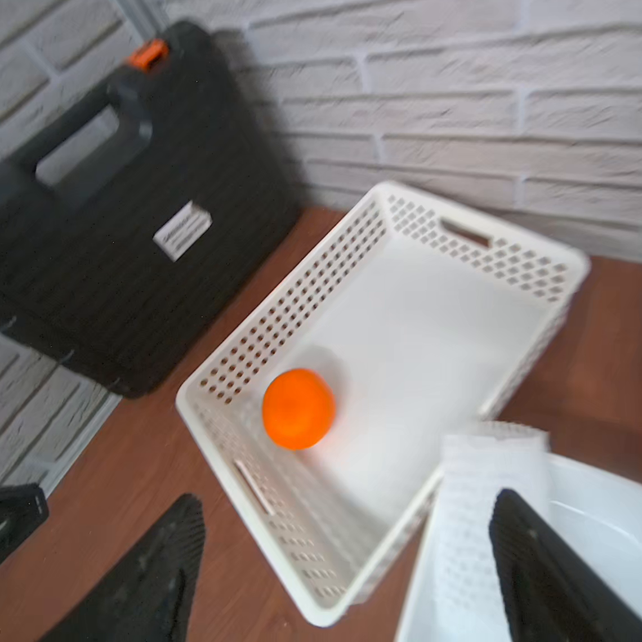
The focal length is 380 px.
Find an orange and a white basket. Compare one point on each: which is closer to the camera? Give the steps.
Orange: pixel (298, 398), depth ~ 37.3 cm
White basket: pixel (422, 305), depth ~ 44.6 cm
Compare the depths: 37.3 < 44.6
Closer to the camera: orange
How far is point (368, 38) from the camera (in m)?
0.404
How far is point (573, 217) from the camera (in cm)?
41.3
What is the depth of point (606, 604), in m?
0.061
